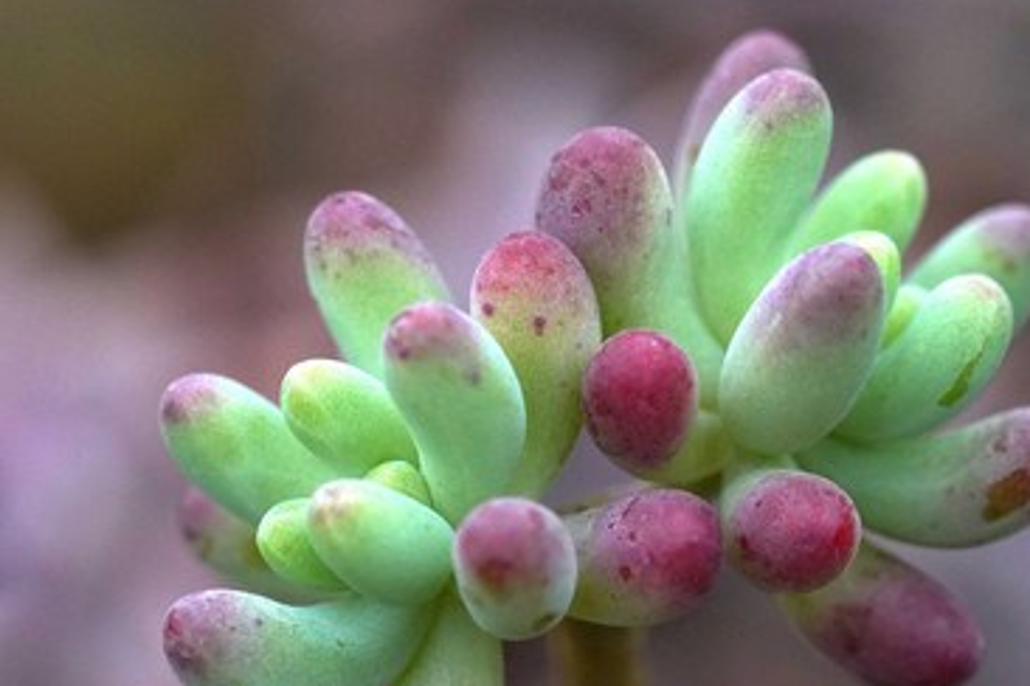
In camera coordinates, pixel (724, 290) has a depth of 16.6 cm.
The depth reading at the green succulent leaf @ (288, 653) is 15.3 cm.
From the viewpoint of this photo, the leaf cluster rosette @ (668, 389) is 15.2 cm away.
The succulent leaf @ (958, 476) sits 16.1 cm from the camera.
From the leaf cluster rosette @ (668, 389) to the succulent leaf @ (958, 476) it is 1.9 cm.
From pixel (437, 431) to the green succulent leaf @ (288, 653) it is 1.4 cm.
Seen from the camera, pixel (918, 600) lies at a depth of 16.3 cm.
